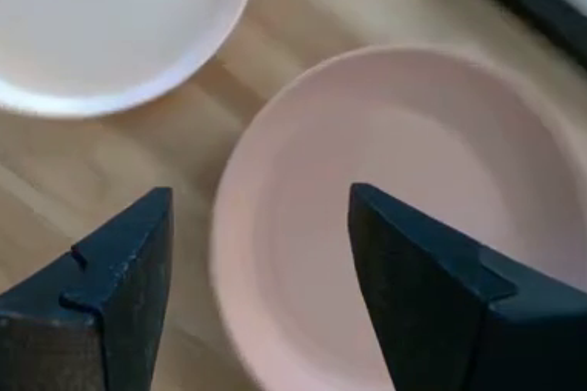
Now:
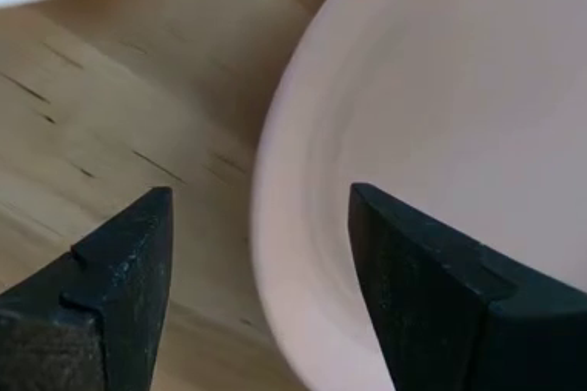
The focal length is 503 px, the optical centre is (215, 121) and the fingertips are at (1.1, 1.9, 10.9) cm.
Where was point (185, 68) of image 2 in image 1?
[182, 161]
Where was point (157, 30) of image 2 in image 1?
[170, 138]
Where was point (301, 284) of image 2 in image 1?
[254, 312]
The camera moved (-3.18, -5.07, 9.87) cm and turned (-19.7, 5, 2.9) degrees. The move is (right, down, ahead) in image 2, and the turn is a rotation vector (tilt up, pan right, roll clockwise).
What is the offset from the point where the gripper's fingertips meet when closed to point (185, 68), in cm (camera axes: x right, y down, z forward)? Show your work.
In image 1: (182, 161)
Lens distortion: small
Without the rotation = (182, 161) rotated by (19.7, -5, -2.9) degrees = (133, -13)
Disparity in y = -13 − 68 = -81 px
Pixels from centre = -13 − 121 = -134 px
Depth = (focal length × move down − pixels from centre × move ahead) ÷ disparity = (503 × (-5.07) − (-134) × 9.87) ÷ (-81) = (-2550.21 − (-1322.58)) ÷ (-81) = -1227.63 ÷ (-81) = 15.2 cm
Right of the camera = (x − centre x) × depth ÷ focal length = (185 − 215) × 15.2 ÷ 503 = -0.9 cm
Down from the camera = (y − centre y) × depth ÷ focal length = (68 − 121) × 15.2 ÷ 503 = -1.6 cm
From the fingertips = (right, down, depth) − fingertips = (-0.9, -1.6, 15.2) − (1.1, 1.9, 10.9) = (-2.0, -3.5, 4.3) cm
Is that point where the fingertips would close? no
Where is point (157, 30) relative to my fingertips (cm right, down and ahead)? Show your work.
In image 1: (170, 138)
Lens distortion: small
Without the rotation = (170, 138) rotated by (19.7, -5, -2.9) degrees = (118, -37)
Disparity in y = -37 − 30 = -67 px
Pixels from centre = -37 − 121 = -158 px
Depth = (focal length × move down − pixels from centre × move ahead) ÷ disparity = (503 × (-5.07) − (-158) × 9.87) ÷ (-67) = (-2550.21 − (-1559.46)) ÷ (-67) = -990.75 ÷ (-67) = 14.8 cm
Right of the camera = (x − centre x) × depth ÷ focal length = (157 − 215) × 14.8 ÷ 503 = -1.7 cm
Down from the camera = (y − centre y) × depth ÷ focal length = (30 − 121) × 14.8 ÷ 503 = -2.7 cm
From the fingertips = (right, down, depth) − fingertips = (-1.7, -2.7, 14.8) − (1.1, 1.9, 10.9) = (-2.8, -4.6, 3.9) cm
Is that point where the fingertips would close? no
